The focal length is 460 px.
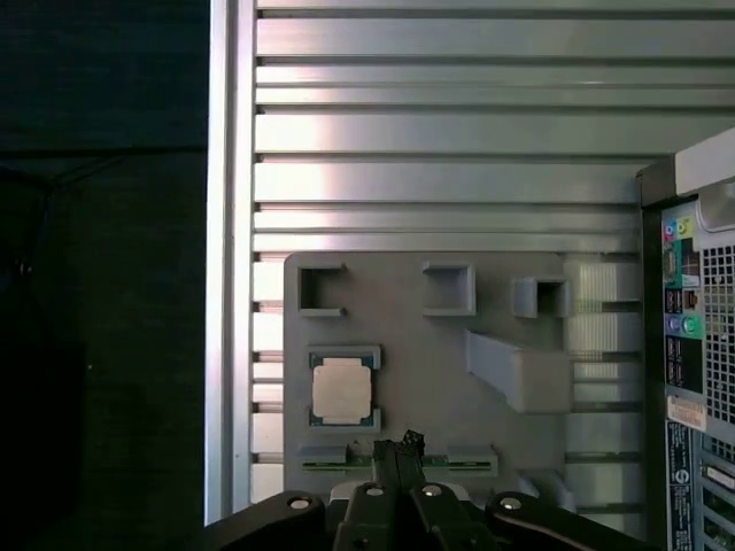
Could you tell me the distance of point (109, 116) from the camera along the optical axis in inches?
48.26

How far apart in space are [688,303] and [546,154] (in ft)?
0.496

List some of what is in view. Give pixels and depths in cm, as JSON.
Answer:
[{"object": "ribbed aluminium table slats", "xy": [459, 127], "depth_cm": 36.5}]

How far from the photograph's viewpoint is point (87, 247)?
121.1 cm

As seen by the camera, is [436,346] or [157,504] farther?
[157,504]

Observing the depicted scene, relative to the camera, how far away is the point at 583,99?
36.5 cm

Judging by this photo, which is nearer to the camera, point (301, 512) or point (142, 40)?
point (301, 512)

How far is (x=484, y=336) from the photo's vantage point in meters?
0.311

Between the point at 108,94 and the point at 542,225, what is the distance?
4.250 ft

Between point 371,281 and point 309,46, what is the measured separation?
0.199 m

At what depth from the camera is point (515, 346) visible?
241 millimetres

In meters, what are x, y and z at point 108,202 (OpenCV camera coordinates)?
(-0.693, -0.213, 1.215)

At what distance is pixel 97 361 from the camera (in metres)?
1.197

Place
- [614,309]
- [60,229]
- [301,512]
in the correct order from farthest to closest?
1. [60,229]
2. [614,309]
3. [301,512]

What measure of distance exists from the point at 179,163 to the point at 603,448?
1185 mm

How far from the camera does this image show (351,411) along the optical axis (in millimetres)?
337

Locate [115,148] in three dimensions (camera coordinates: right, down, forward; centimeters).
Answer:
(-61.1, -32.5, 109.9)

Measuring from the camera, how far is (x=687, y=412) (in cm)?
31.7
